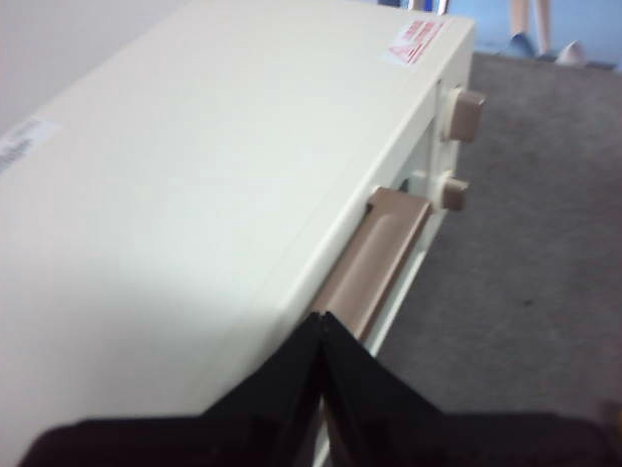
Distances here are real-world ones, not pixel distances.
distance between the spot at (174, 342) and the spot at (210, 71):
181 mm
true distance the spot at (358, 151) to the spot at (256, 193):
54 mm
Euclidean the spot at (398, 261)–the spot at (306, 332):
95 mm
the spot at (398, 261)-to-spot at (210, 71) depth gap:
86 mm
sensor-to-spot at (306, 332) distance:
114 mm
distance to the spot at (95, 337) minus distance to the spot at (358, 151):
-46 mm
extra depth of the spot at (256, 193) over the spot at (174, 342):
42 mm
